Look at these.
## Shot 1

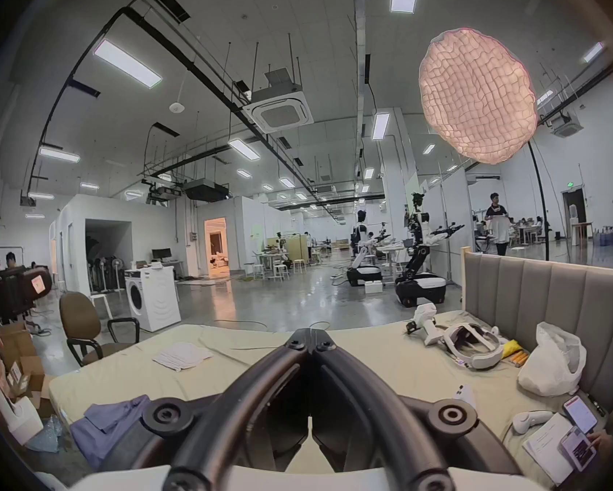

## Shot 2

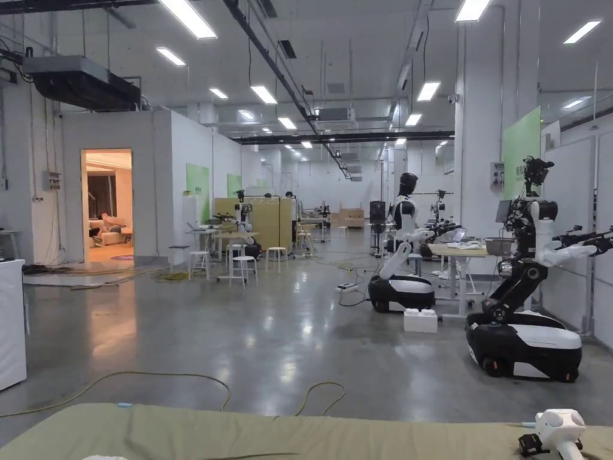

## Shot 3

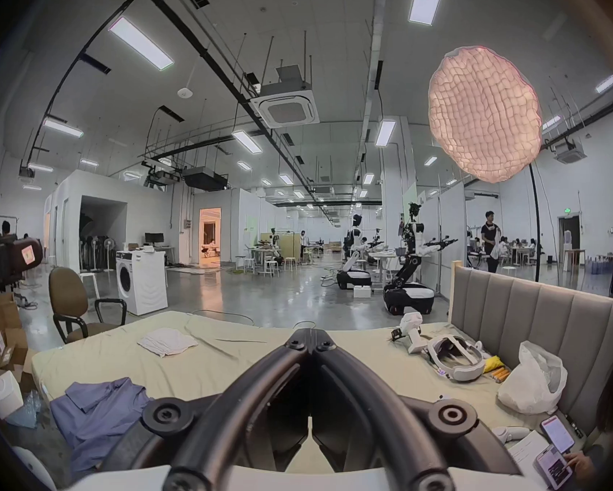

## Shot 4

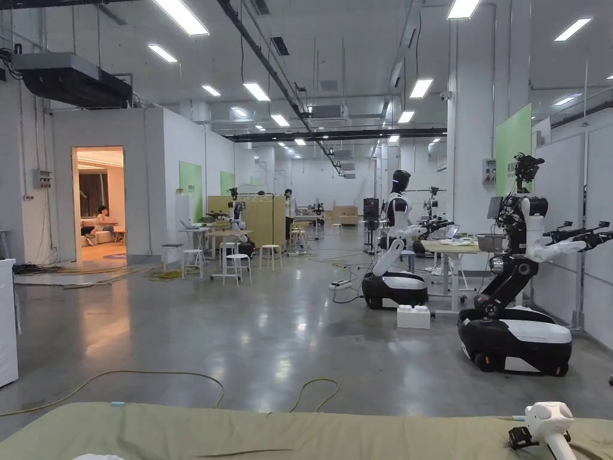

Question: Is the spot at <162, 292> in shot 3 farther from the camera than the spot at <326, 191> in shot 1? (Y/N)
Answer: N.

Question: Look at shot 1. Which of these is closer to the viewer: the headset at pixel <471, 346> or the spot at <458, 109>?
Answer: headset at pixel <471, 346>

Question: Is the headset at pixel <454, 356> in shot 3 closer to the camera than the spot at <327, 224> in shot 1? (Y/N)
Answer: Y.

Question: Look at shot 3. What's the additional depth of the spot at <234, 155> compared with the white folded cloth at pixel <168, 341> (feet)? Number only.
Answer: 22.6

